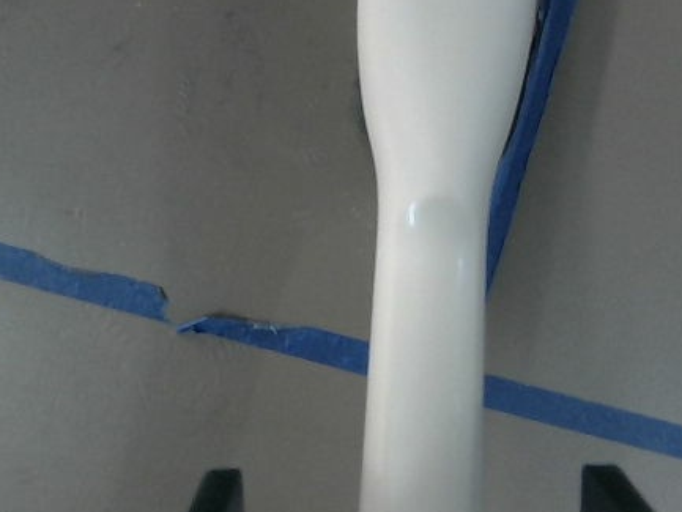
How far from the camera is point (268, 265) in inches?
8.17

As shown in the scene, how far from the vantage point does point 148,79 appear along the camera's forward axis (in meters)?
0.200

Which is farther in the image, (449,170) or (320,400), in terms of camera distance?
(320,400)

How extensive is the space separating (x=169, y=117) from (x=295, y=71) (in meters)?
0.037

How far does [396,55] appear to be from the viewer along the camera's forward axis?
149mm

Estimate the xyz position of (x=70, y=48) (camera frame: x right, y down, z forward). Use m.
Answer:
(-0.074, -0.057, 0.199)

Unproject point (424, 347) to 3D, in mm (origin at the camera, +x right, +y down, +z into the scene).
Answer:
(17, 18, 148)

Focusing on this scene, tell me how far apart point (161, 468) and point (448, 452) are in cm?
10.3

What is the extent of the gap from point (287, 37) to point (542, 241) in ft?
0.301

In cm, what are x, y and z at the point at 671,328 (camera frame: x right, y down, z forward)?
(9.6, 2.1, 21.2)

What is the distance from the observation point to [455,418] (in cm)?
14.7

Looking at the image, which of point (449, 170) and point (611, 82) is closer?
point (449, 170)

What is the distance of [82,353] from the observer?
21.0 cm

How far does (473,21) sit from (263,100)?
0.238 feet

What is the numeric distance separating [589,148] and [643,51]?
0.031m

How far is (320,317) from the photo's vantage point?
0.688 feet

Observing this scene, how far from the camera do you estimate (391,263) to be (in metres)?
0.153

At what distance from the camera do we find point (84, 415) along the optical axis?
0.212 meters

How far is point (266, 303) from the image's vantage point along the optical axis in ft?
0.685

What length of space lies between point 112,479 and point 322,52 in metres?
0.136

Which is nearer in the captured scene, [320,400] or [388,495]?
[388,495]
